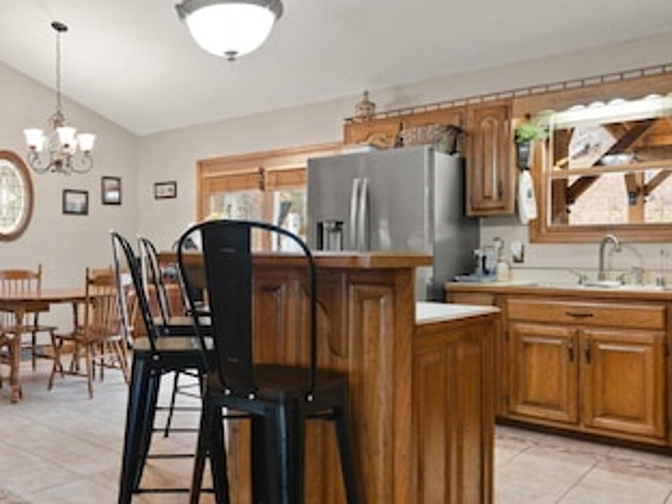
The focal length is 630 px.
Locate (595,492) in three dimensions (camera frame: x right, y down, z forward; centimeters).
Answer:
(117, 112, 318)

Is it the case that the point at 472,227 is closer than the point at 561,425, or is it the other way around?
the point at 561,425

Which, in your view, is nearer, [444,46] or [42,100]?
[444,46]

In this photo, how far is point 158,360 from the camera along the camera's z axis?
7.02 ft

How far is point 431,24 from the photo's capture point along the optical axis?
443cm

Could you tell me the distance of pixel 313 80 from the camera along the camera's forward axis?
18.0 ft

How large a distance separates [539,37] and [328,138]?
201cm

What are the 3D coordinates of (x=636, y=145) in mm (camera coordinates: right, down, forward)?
(1869, -682, 4443)

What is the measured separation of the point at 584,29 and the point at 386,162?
144 centimetres

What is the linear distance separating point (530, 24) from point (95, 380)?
4214 millimetres

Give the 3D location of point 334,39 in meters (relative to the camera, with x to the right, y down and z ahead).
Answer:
(-0.04, -1.58, 4.77)

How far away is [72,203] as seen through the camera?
6.50 m

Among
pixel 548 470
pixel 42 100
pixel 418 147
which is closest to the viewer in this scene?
pixel 548 470

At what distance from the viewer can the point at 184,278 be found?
1.71m

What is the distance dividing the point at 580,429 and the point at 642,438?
307 millimetres

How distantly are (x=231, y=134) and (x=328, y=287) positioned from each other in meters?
4.93

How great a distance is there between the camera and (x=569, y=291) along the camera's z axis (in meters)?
3.93

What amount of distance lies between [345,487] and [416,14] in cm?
343

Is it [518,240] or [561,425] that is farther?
[518,240]

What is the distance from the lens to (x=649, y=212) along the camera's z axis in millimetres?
4390

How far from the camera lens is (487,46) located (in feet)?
15.1

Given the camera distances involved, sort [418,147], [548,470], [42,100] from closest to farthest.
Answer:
[548,470] < [418,147] < [42,100]

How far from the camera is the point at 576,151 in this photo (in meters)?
4.64
